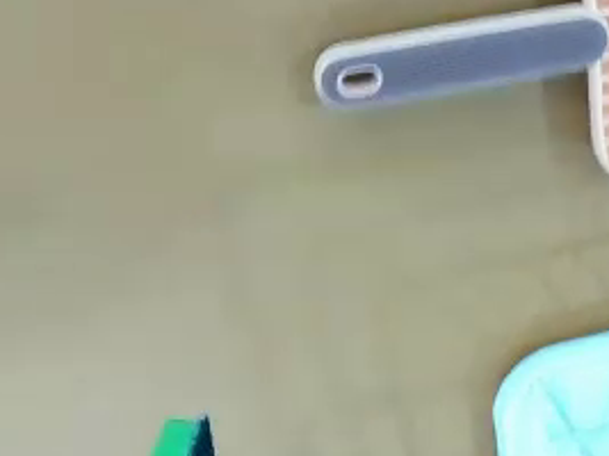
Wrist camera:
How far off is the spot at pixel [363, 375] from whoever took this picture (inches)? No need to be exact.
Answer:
15
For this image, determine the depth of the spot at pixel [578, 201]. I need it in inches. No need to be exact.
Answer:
14
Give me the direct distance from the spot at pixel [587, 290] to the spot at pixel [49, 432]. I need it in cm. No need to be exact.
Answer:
27
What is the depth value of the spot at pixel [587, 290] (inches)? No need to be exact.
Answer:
15
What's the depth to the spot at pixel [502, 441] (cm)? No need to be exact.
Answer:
41
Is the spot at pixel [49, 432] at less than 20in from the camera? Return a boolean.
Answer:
True
